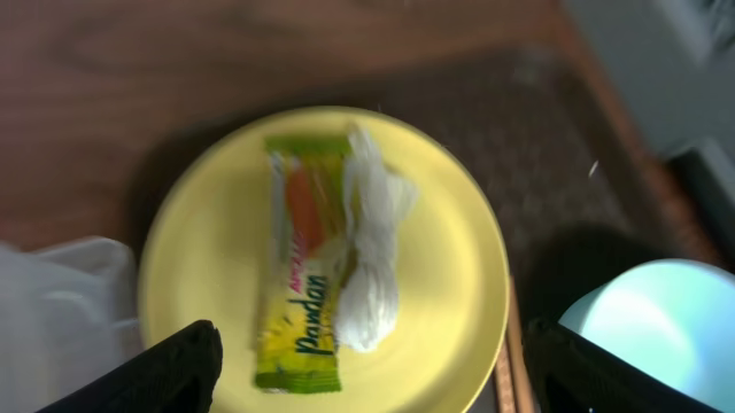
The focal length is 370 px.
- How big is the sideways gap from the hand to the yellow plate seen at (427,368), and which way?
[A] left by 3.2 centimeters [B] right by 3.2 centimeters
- [B]
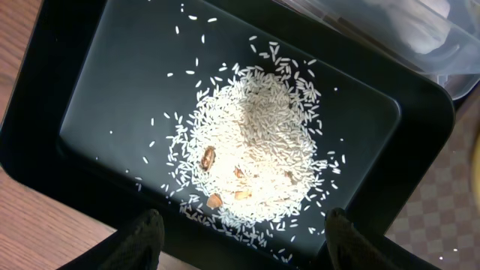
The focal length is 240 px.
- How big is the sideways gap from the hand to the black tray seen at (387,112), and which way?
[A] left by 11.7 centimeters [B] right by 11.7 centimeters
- [B]
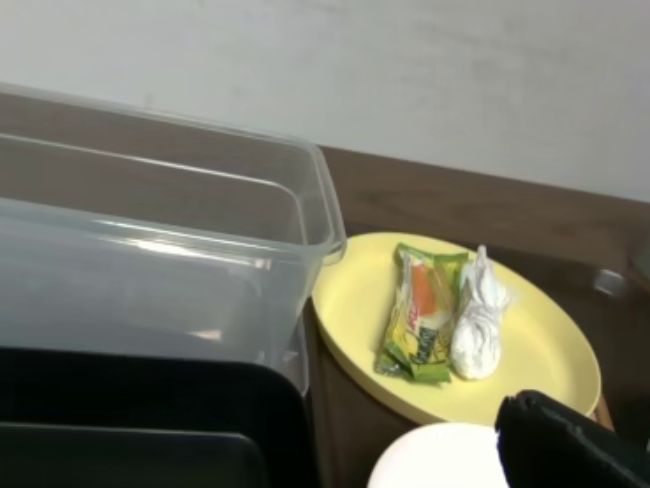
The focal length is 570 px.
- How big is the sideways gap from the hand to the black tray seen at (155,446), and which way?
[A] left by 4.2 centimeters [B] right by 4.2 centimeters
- [A]
